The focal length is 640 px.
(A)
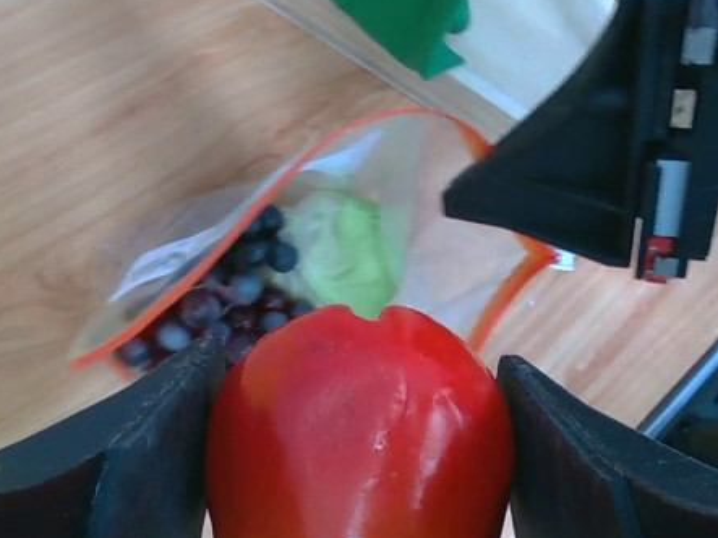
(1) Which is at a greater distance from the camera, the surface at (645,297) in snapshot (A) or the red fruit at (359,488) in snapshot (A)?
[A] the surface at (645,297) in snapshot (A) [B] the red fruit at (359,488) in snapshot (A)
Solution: [A]
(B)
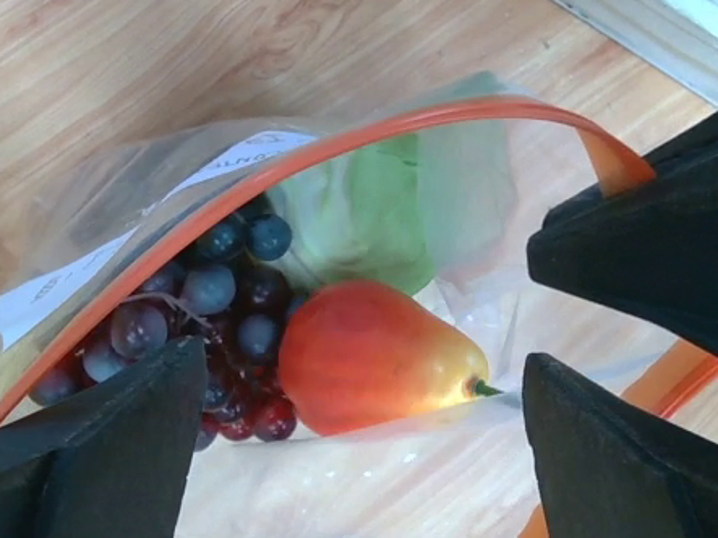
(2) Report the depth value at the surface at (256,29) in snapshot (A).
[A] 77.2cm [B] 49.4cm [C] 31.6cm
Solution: [B]
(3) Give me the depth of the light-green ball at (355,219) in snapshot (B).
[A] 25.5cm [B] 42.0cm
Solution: [A]
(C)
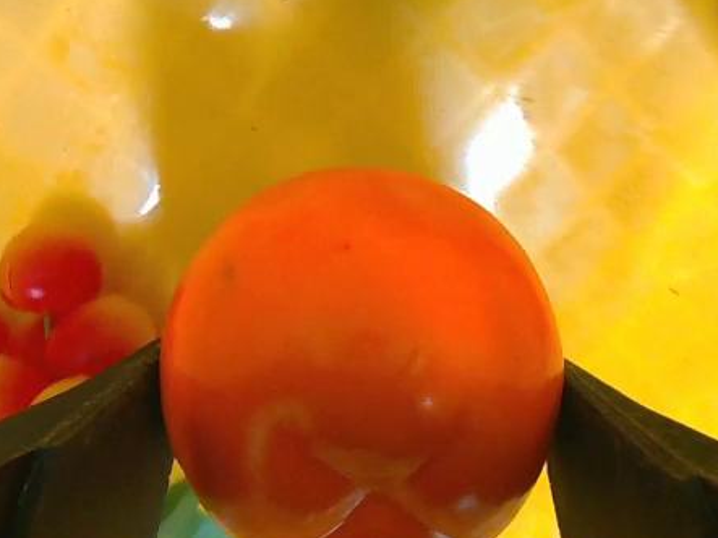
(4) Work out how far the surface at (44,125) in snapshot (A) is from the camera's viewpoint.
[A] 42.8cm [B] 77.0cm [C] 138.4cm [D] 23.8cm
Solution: [A]
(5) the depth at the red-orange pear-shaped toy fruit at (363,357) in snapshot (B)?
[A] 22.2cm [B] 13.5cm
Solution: [A]
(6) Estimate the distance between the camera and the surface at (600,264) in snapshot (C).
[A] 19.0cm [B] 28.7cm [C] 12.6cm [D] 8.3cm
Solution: [A]
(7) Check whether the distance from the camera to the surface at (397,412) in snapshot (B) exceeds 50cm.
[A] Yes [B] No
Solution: [B]
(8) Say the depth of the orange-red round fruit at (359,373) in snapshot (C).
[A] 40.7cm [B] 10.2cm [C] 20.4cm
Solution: [B]
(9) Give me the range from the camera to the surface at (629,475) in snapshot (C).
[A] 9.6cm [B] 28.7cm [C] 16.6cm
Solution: [A]
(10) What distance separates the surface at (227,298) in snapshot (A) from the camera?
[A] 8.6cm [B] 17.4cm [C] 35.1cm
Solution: [C]
